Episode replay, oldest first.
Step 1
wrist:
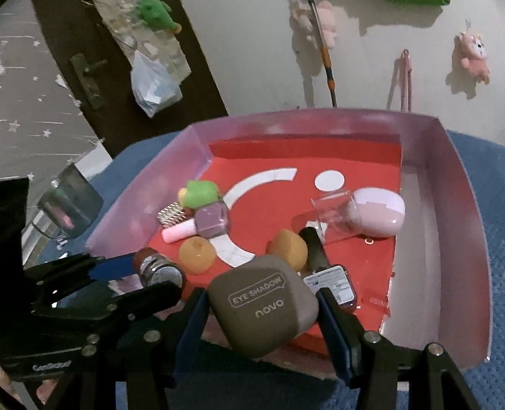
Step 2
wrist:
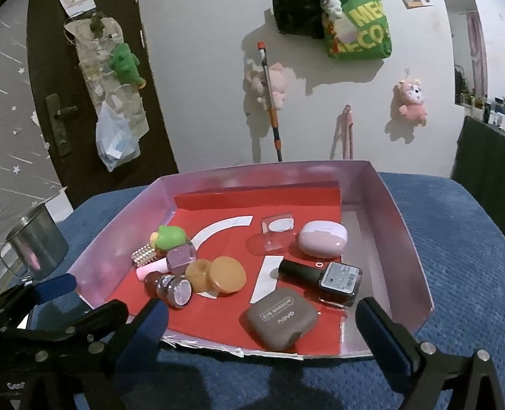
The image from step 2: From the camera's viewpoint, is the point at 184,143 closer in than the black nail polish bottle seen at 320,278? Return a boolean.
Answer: false
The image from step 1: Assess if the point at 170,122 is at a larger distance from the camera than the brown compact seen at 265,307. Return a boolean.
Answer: true
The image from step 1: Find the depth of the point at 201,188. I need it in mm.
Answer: Maybe 249 millimetres.
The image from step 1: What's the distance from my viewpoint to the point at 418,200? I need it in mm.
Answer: 185 millimetres.
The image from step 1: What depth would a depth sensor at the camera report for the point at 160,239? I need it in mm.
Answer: I'd estimate 256 millimetres.
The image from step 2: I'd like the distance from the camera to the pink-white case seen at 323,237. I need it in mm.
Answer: 220 millimetres from the camera.
